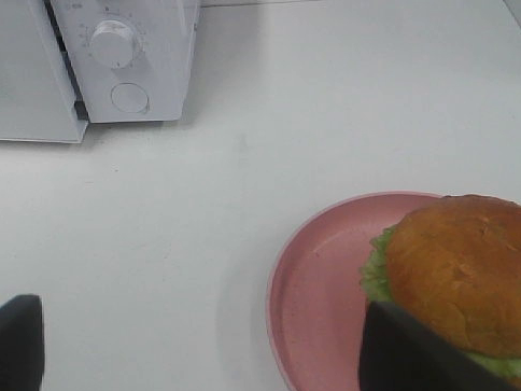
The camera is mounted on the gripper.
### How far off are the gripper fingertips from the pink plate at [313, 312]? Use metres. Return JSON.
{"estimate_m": 0.278}

